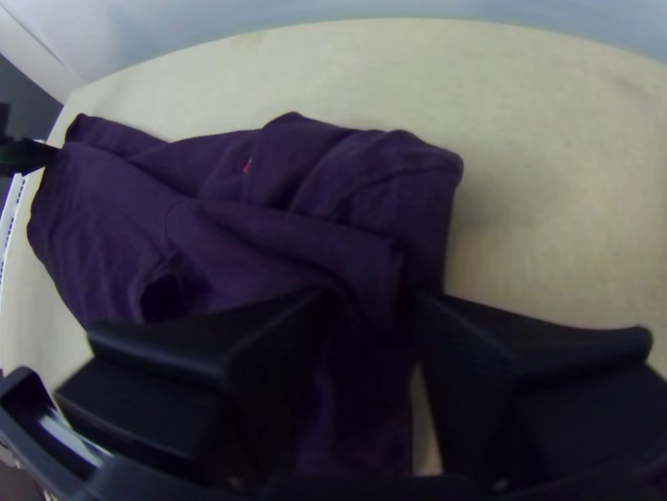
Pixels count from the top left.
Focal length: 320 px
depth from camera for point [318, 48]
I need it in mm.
approximately 200 mm
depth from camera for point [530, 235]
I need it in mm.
approximately 126 mm
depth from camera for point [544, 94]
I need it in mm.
approximately 136 mm
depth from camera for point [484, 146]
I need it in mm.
approximately 143 mm
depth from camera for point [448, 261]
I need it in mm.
approximately 138 mm
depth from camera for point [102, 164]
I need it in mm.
approximately 224 mm
